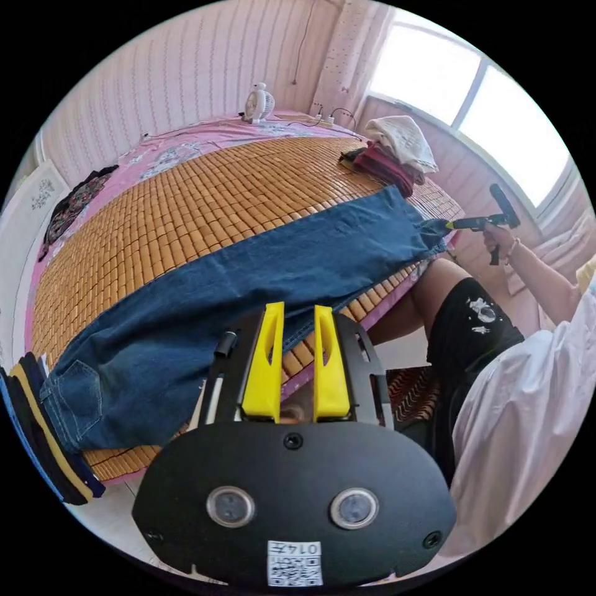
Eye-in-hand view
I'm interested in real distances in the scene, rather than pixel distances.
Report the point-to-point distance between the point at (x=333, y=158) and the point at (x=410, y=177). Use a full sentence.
From the point at (x=333, y=158) to the point at (x=410, y=177) it is 38.3 centimeters.

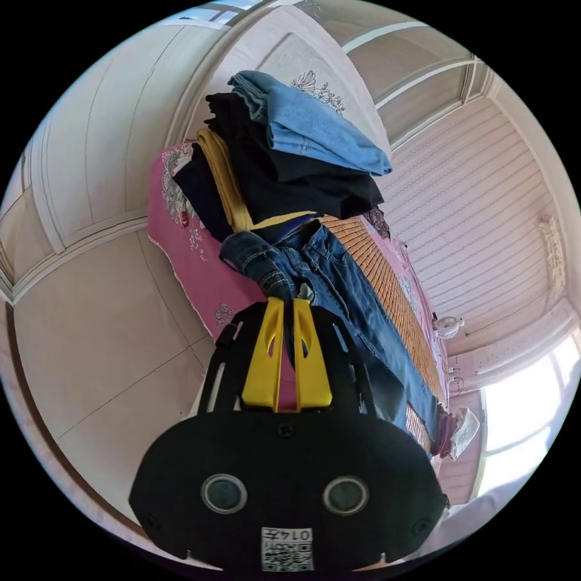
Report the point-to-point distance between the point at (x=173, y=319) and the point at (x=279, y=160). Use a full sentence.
From the point at (x=173, y=319) to the point at (x=279, y=160) it is 81.6 centimeters.

